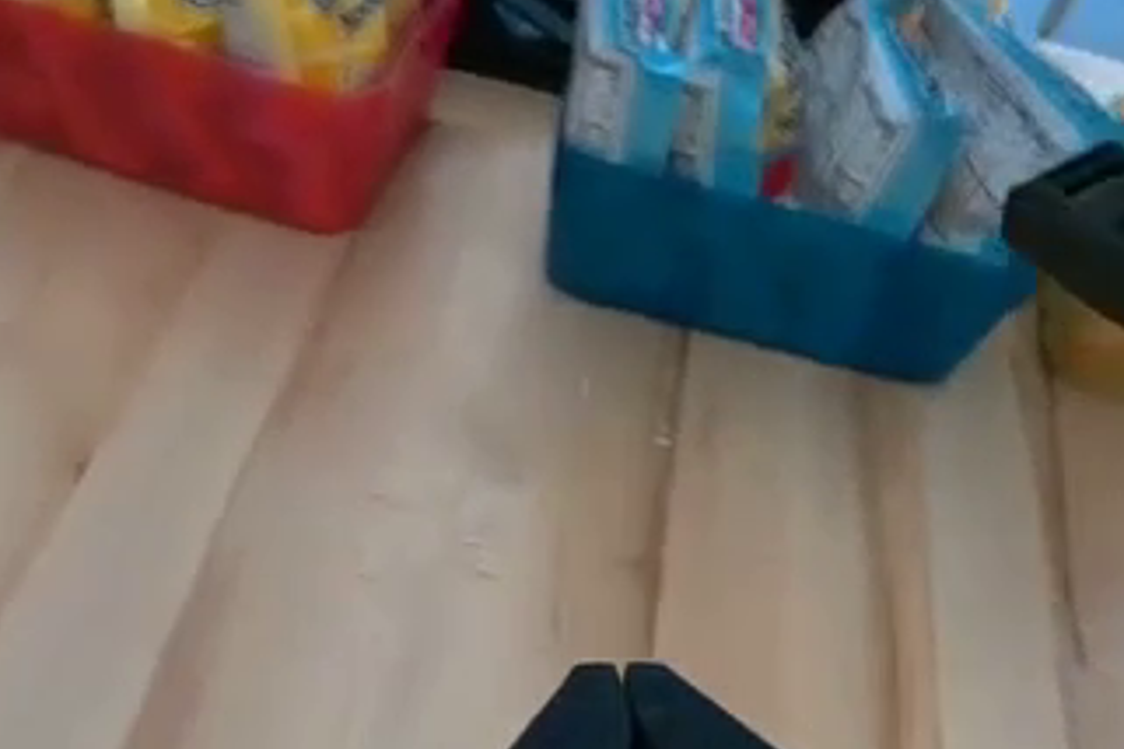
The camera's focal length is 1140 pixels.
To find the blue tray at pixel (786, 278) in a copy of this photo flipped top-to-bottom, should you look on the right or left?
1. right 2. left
1
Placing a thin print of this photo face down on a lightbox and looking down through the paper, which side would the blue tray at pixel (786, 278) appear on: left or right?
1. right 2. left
2
